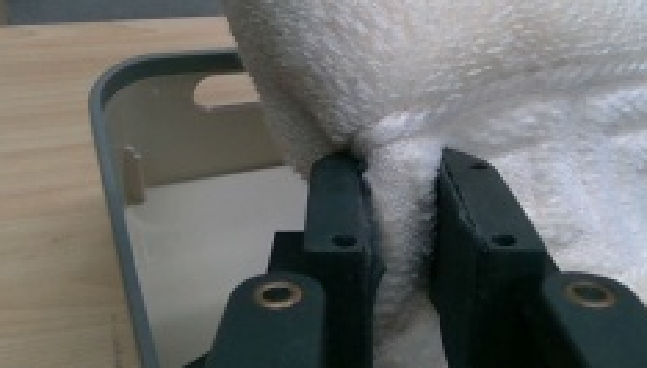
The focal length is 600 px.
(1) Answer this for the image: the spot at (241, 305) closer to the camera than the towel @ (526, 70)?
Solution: yes
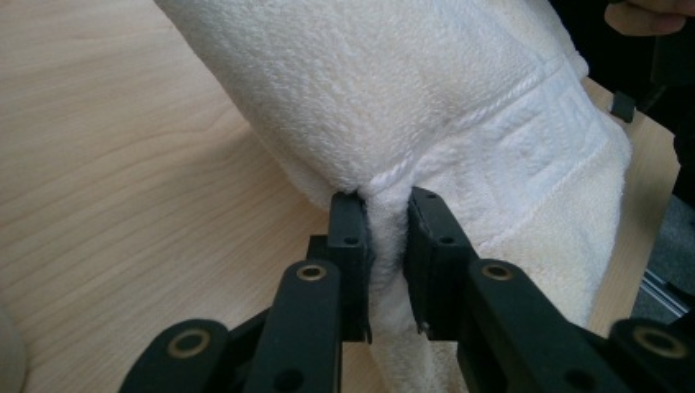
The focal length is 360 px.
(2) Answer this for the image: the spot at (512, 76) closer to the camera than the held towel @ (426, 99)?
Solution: no
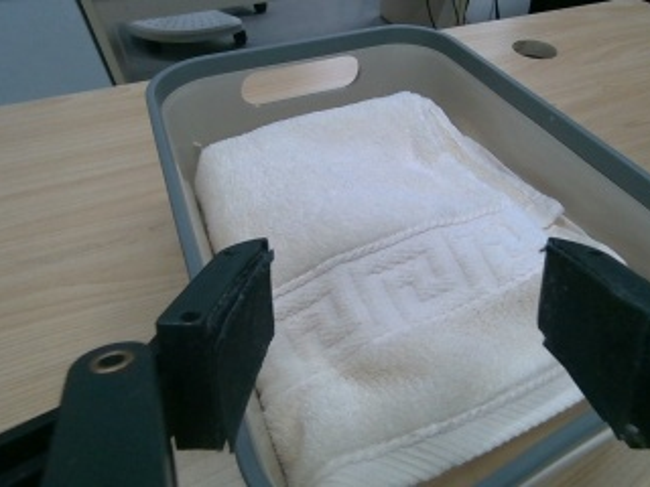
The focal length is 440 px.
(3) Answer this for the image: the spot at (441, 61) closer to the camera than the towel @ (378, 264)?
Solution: no
